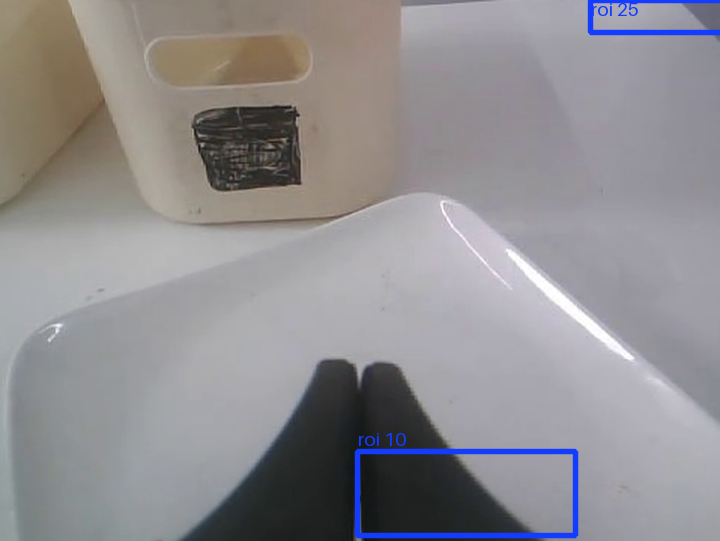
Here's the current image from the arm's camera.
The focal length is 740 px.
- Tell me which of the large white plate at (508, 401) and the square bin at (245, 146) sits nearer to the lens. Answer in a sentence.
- Weighing the large white plate at (508, 401) against the square bin at (245, 146) for camera distance, the nearer is the large white plate.
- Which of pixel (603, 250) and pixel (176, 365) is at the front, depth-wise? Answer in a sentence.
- Checking pixel (603, 250) against pixel (176, 365), the one with less depth is pixel (176, 365).
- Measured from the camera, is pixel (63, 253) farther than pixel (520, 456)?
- Yes
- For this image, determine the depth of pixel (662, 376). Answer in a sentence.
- The range from the camera to pixel (662, 376) is 302 mm.
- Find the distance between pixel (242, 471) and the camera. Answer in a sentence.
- Pixel (242, 471) appears at a camera distance of 299 mm.
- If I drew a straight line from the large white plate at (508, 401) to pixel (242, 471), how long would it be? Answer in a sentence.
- The Euclidean distance from the large white plate at (508, 401) to pixel (242, 471) measures 112 mm.
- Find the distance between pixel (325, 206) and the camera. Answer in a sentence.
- Relative to the camera, pixel (325, 206) sits at a depth of 414 mm.
